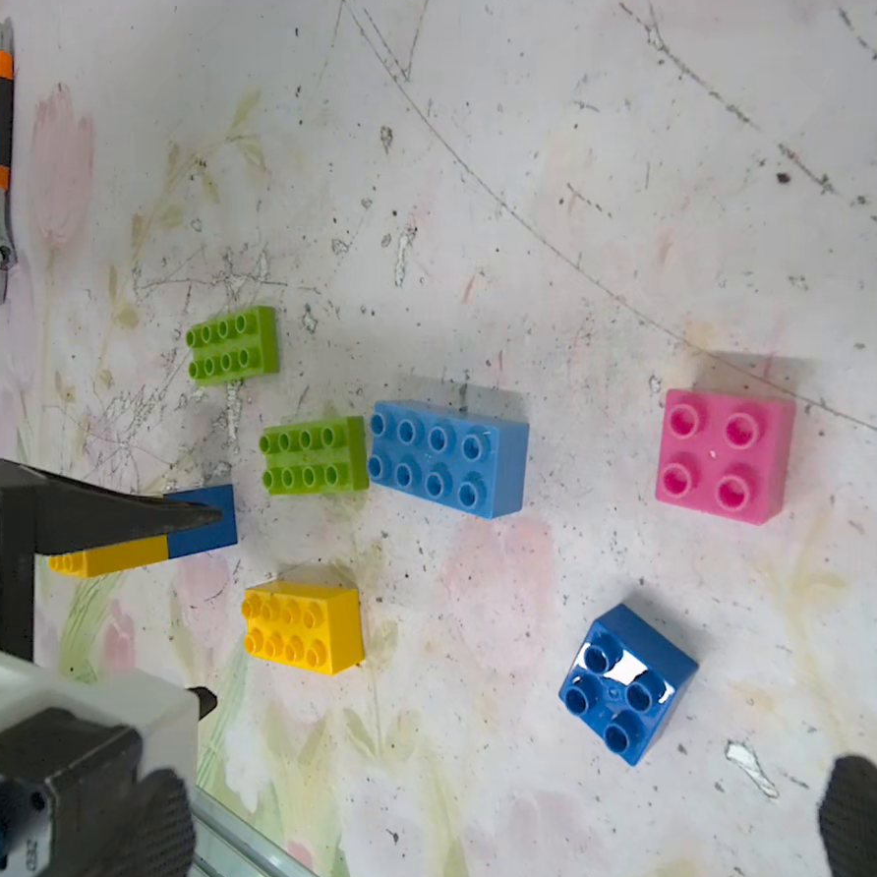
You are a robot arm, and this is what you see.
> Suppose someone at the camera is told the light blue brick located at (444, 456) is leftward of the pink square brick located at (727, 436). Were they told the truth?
yes
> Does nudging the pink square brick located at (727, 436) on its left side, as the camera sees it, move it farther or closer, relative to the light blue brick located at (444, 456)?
farther
